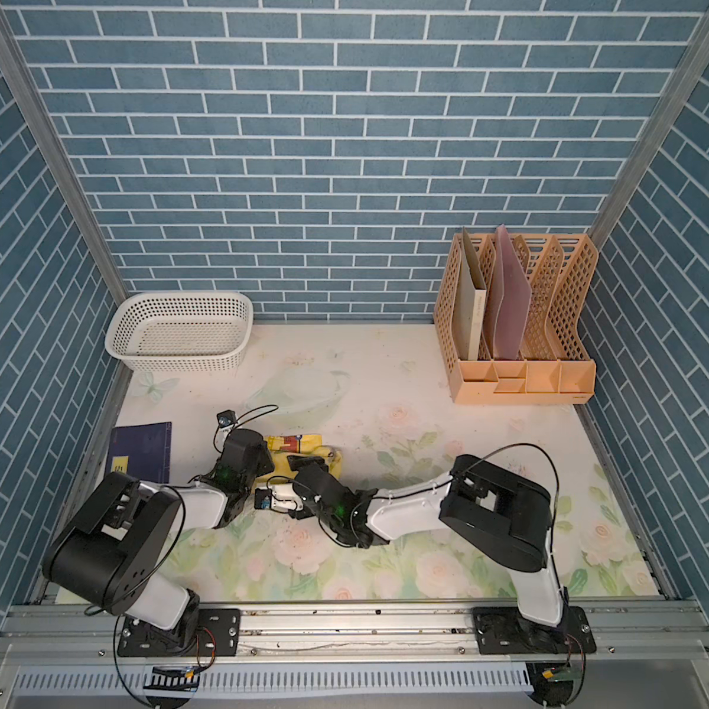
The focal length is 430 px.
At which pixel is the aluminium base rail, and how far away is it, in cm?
(269, 633), 76.4 cm
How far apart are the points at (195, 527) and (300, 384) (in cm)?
53.7
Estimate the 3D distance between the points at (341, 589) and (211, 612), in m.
0.234
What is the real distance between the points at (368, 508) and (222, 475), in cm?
25.1
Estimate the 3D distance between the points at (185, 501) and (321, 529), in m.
0.267
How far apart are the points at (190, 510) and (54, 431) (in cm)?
51.1
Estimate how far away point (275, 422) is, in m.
1.022
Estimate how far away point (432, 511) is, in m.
0.543
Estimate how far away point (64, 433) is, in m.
0.939
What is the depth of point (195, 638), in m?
0.729
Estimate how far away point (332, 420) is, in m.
1.030
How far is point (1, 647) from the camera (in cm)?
74.4
